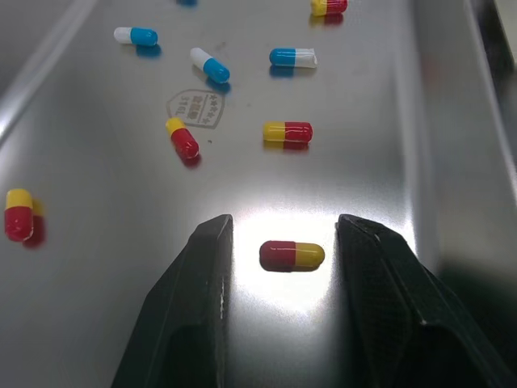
### How far does the red-and-yellow capsule at (279, 255) extend at its longest, in centimetres? Number only.
2.0

### Between the red-and-yellow capsule at (279, 255) and the blue-white capsule at (142, 36), which is further from where the shot was taken?
blue-white capsule

### Calculate the distance from the blue-white capsule at (142, 36) to the red-and-yellow capsule at (279, 255). Report lengths in centimetres. Number only.
11.7

